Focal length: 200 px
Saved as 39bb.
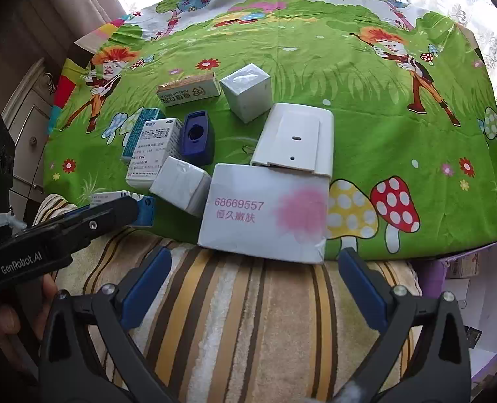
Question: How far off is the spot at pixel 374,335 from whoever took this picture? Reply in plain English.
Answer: The depth at the spot at pixel 374,335 is 0.086 m.

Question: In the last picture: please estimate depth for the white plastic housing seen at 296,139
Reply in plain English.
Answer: The camera is separated from the white plastic housing seen at 296,139 by 0.151 m.

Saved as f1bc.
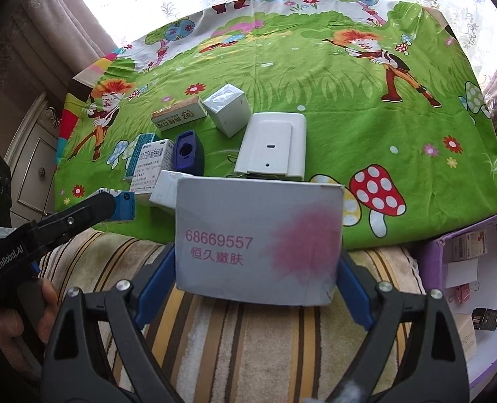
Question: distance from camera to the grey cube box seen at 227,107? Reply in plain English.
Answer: Relative to the camera, the grey cube box seen at 227,107 sits at a depth of 0.192 m.

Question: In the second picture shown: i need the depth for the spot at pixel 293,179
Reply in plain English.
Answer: The spot at pixel 293,179 has a depth from the camera of 0.165 m.

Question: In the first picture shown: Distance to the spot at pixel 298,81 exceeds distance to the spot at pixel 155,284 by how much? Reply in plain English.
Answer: Behind the spot at pixel 155,284, at a greater camera distance, sits the spot at pixel 298,81, by 0.117 m.

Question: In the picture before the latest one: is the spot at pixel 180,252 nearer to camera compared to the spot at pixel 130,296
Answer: No

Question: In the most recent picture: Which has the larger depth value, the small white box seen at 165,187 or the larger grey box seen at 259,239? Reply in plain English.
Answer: In terms of distance to the camera, between the small white box seen at 165,187 and the larger grey box seen at 259,239 the larger belongs to the small white box.

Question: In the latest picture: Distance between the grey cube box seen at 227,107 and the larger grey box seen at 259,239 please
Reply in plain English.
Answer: A straight line from the grey cube box seen at 227,107 to the larger grey box seen at 259,239 would be 0.153 m long.

